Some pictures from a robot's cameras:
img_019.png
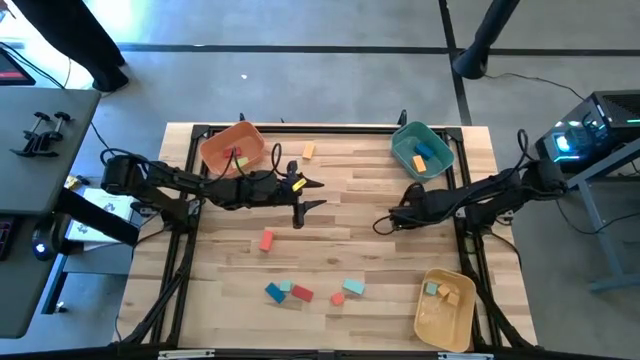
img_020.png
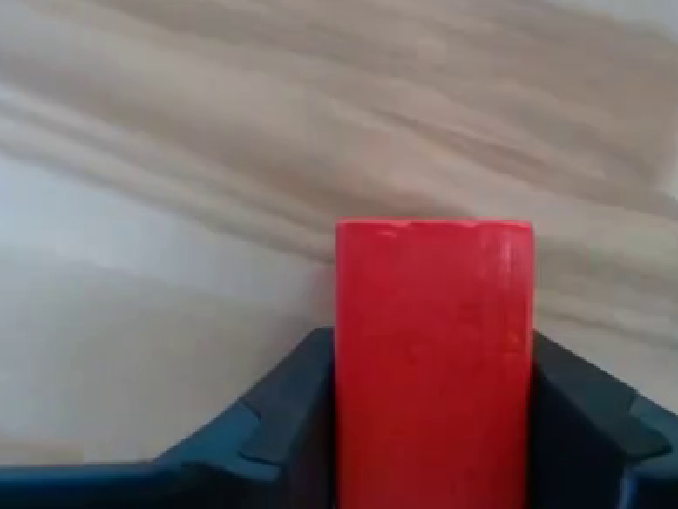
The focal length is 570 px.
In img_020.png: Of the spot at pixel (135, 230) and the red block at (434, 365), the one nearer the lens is the red block at (434, 365).
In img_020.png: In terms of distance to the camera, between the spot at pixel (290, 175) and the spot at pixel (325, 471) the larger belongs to the spot at pixel (290, 175).
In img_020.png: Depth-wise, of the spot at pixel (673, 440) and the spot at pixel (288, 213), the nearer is the spot at pixel (673, 440).
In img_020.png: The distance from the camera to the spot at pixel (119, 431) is 12.0 centimeters.
